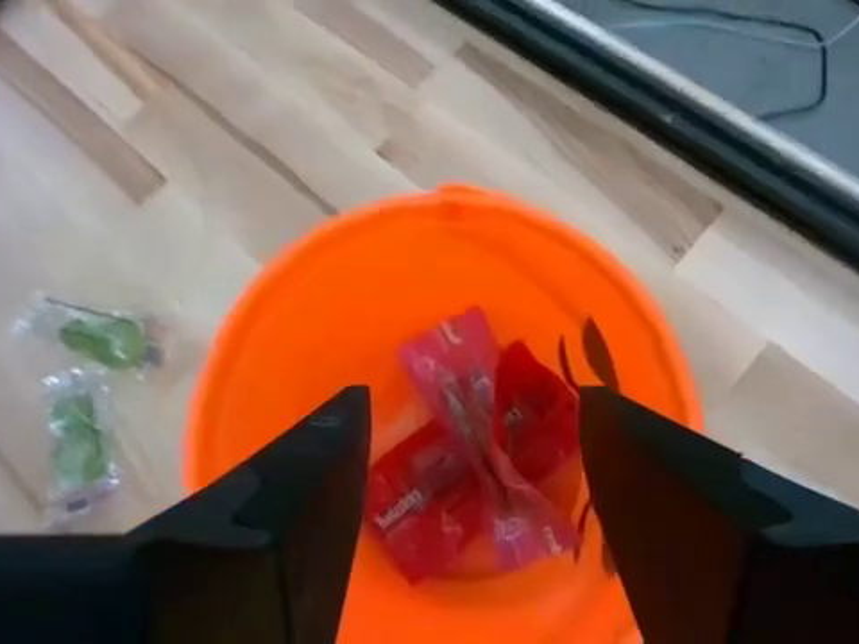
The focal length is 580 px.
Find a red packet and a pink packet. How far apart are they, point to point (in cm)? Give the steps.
Red packet: at (537, 408), depth: about 25.3 cm
Pink packet: at (450, 355), depth: about 25.1 cm
Offset in the image plane: about 4.5 cm
Depth offset = 25.3 - 25.1 = 0.2 cm
Total distance = sqrt(offset in the image plane^2 + depth offset^2) = sqrt(4.5^2 + 0.2^2) = 4.5 cm
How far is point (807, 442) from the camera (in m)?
0.252
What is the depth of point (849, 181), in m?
0.272
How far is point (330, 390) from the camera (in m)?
0.225
